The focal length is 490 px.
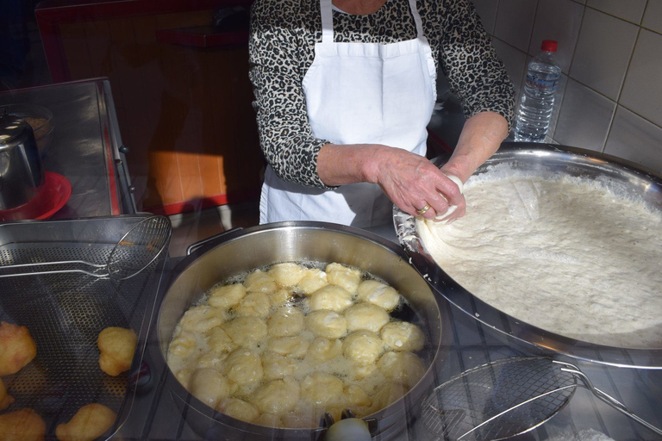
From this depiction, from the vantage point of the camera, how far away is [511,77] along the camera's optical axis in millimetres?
1928

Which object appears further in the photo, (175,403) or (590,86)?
(590,86)

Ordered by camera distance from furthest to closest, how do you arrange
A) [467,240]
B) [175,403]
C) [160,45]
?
[160,45] > [467,240] > [175,403]

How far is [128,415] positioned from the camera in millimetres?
668

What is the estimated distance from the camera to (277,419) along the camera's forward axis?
0.77 meters

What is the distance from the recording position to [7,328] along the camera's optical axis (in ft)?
2.52

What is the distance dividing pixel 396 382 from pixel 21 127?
94 cm

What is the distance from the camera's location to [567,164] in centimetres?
135

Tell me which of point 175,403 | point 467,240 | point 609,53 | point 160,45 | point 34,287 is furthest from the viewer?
point 160,45

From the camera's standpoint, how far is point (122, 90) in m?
2.78

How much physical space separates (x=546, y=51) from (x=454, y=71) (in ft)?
1.12

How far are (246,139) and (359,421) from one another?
2614 millimetres

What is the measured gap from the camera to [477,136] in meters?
1.29

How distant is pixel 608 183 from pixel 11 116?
4.85 feet

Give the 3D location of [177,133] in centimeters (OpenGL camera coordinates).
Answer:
(-93, 53, -296)

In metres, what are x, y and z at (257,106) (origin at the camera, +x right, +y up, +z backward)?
(-0.20, 0.31, -1.33)

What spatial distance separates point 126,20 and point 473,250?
2.33m

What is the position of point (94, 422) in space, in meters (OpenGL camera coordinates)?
(-0.32, -0.27, -0.66)

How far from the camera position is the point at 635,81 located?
1.34 metres

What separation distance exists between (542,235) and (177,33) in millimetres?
2236

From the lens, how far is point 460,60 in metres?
1.47

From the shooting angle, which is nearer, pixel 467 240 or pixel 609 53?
pixel 467 240

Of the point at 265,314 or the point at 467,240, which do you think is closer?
the point at 265,314
